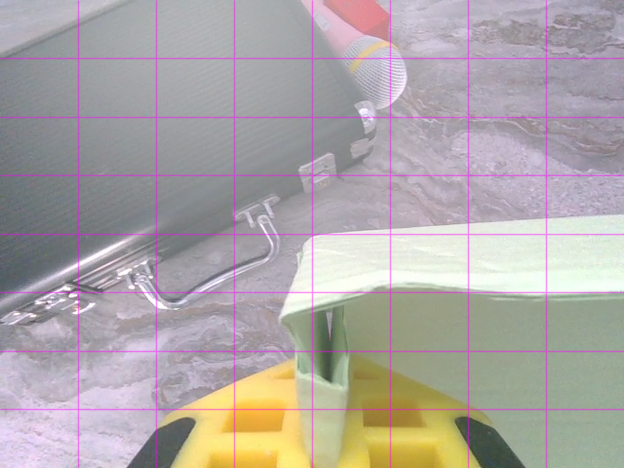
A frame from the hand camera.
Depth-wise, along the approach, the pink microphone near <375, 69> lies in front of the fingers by 0.239m.
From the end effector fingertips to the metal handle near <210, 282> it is 0.205m.
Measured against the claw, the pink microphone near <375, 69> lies right.
